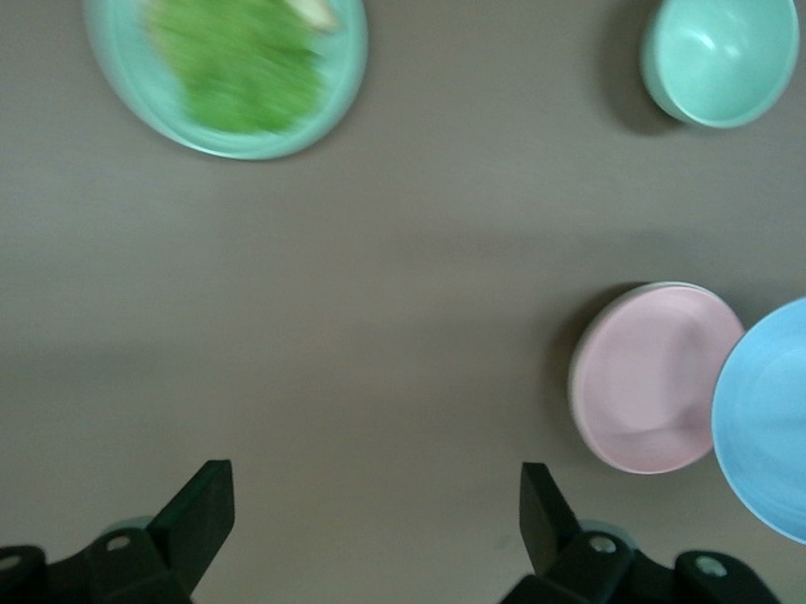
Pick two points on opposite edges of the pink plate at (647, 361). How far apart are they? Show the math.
Actual size: about 20.2 cm
Edges: (623, 470), (675, 283)
Size in pixels = sqrt((675 - 623)^2 + (470 - 283)^2) = 194 px
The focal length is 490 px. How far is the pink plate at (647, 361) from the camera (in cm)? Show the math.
Depth = focal length * actual size / size in pixels = 490 * 20.2 / 194 = 51.0 cm
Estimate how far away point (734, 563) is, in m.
0.096
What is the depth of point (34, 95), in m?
0.389
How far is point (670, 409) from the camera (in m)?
0.534
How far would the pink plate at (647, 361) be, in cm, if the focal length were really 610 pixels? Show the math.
Depth = focal length * actual size / size in pixels = 610 * 20.2 / 194 = 63.5 cm
